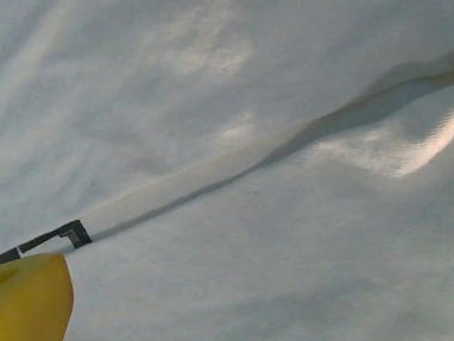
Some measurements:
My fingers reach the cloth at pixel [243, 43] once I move 0.3 inches left, 0.7 inches up and 3.7 inches forward.
